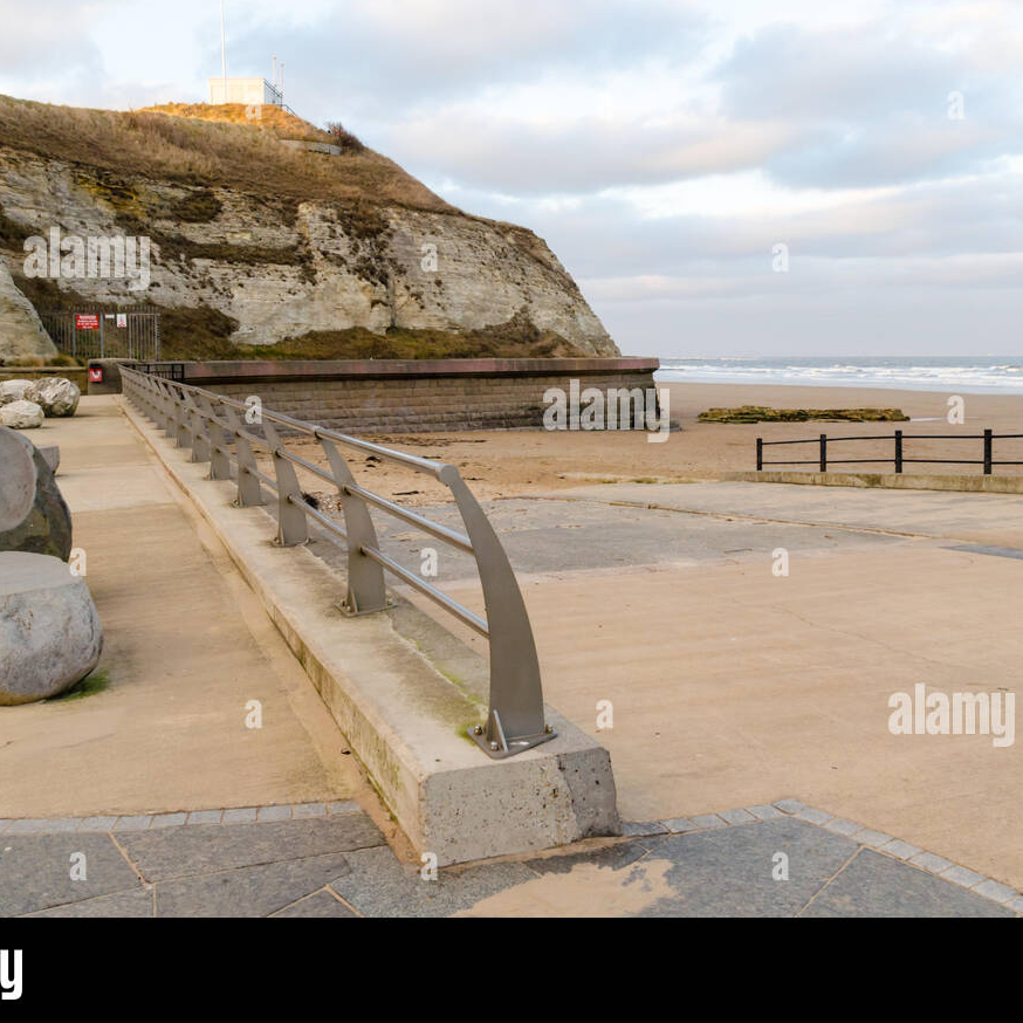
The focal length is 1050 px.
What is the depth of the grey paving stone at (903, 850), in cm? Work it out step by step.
Endpoints: (882, 838), (921, 853)
True size ≈ 12.1 cm
Size in the image = √((921 − 882)² + (853 − 838)²) = 42 px
Distance from the camera = focal length × true size / size in the image = 1050 × 12.1 / 42 = 302.5 cm
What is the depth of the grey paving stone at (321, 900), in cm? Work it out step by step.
Endpoints: (271, 916), (360, 916)
True size ≈ 22.8 cm
Size in the image = 360 − 271 = 89 px
Distance from the camera = focal length × true size / size in the image = 1050 × 22.8 / 89 = 269.0 cm
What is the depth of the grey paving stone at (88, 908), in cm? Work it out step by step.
Endpoints: (34, 911), (154, 907)
True size ≈ 30.2 cm
Size in the image = √((154 − 34)² + (911 − 907)²) = 120 px
Distance from the camera = focal length × true size / size in the image = 1050 × 30.2 / 120 = 264.2 cm
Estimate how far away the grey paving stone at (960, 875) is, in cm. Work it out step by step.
Endpoints: (935, 872), (975, 890)
True size ≈ 11.9 cm
Size in the image = √((975 − 935)² + (890 − 872)²) = 44 px
Distance from the camera = focal length × true size / size in the image = 1050 × 11.9 / 44 = 284.0 cm
